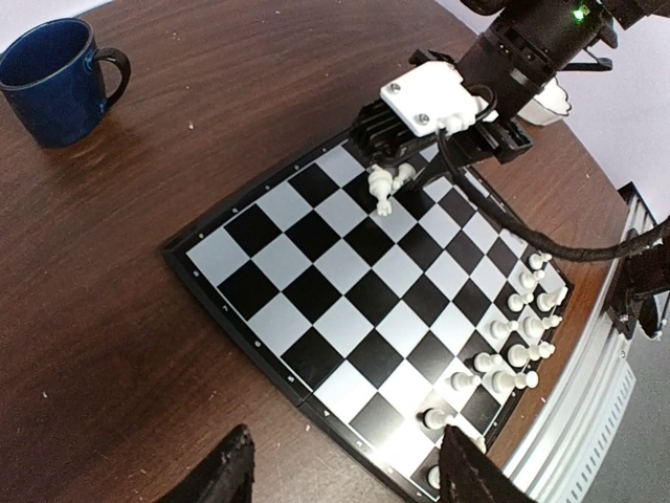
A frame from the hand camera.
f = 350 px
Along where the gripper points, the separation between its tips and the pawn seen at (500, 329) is 16 centimeters.
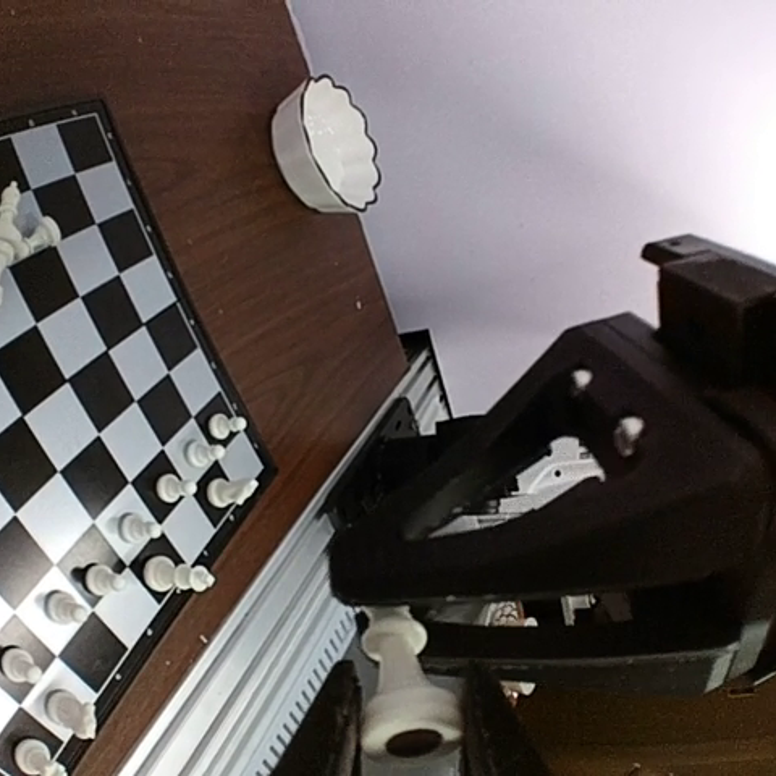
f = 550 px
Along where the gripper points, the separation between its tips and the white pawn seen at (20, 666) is 5 centimeters.
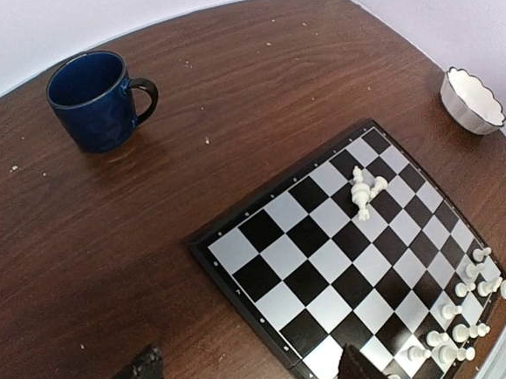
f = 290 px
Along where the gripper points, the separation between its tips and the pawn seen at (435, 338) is 10 centimeters.
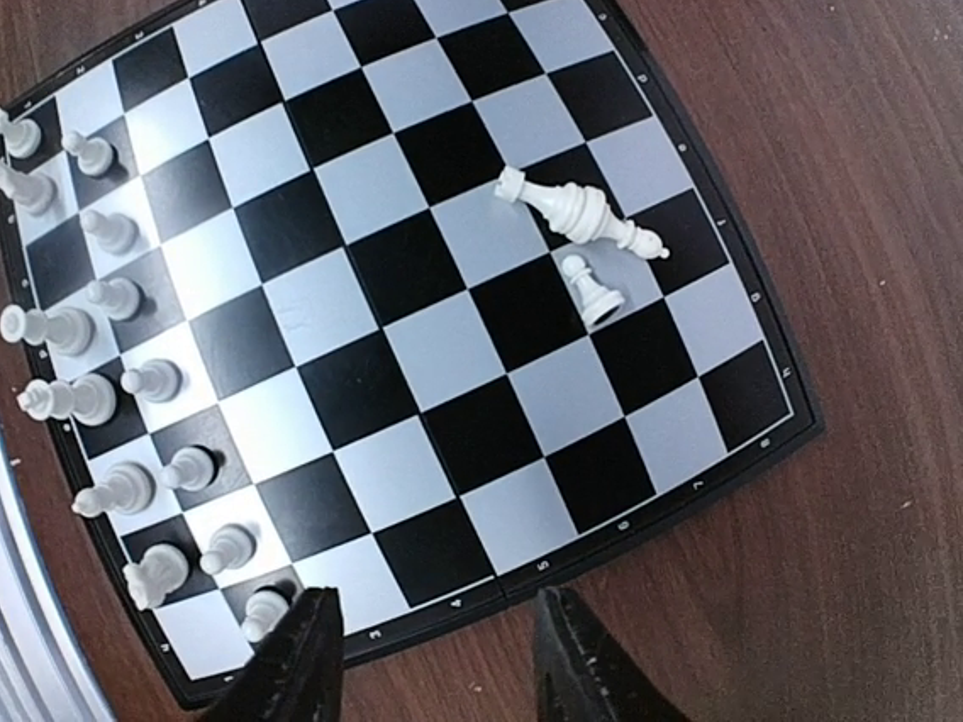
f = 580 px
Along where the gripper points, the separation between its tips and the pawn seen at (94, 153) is 14 centimeters.
